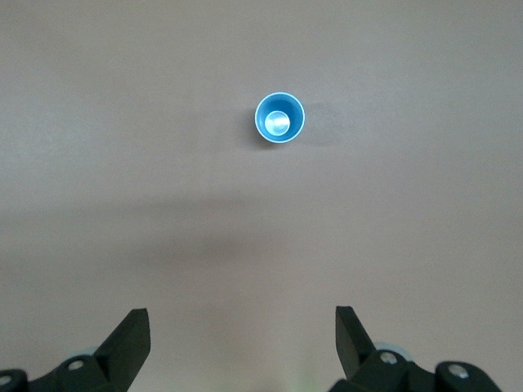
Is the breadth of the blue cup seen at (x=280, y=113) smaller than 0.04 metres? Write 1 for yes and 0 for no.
0
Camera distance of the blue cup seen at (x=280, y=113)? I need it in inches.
I'd estimate 23.1 inches.
